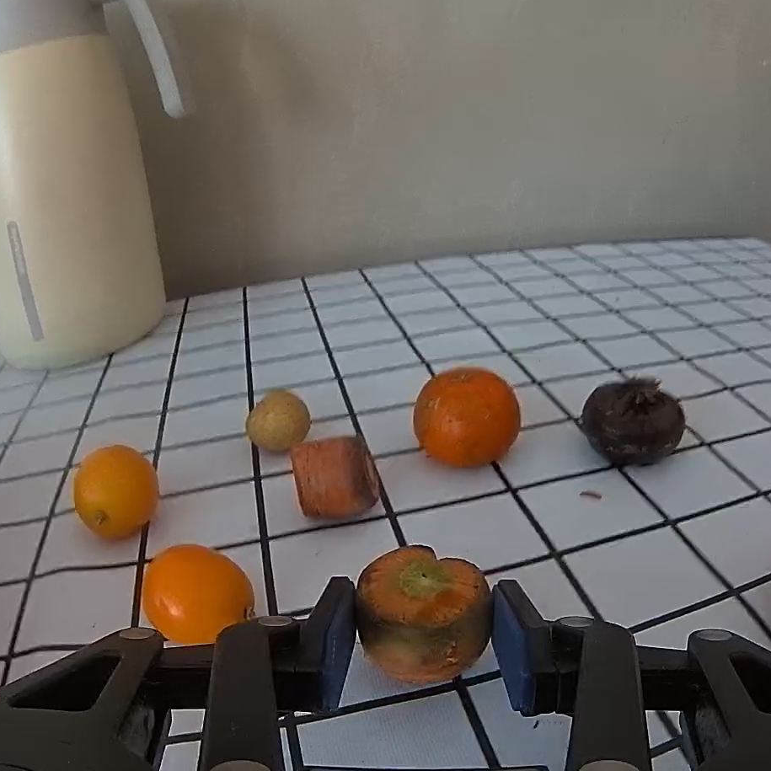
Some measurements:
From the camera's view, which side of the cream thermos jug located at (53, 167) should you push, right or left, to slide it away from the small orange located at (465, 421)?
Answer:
Right
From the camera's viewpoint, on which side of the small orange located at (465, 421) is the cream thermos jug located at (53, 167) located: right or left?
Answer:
Left
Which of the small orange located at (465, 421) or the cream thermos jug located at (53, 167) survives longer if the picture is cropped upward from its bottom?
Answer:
The cream thermos jug
